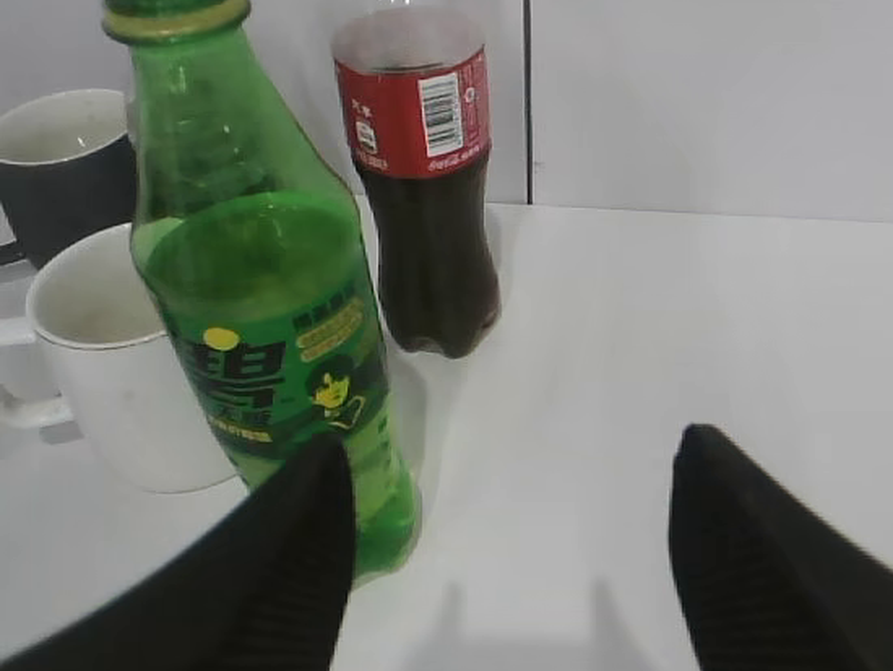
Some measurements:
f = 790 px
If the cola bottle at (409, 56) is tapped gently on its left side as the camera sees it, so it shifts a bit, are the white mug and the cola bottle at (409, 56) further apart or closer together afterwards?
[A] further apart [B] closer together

A

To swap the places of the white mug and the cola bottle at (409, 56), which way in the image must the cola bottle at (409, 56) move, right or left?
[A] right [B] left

B

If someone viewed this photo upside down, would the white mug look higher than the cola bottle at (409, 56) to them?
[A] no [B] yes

B

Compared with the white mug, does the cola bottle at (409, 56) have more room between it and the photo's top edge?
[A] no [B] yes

A

